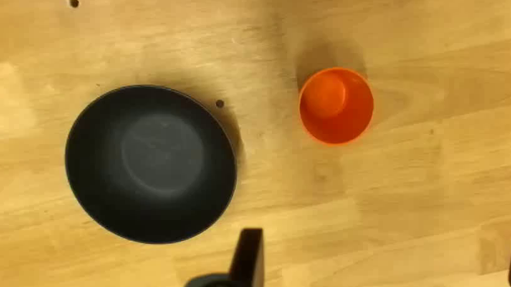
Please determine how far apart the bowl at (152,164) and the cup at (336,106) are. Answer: 218mm.
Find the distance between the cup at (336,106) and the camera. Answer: 519mm.
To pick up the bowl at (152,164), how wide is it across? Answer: 170mm.
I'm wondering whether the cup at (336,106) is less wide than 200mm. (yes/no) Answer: Yes.
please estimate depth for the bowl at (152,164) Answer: 527mm.
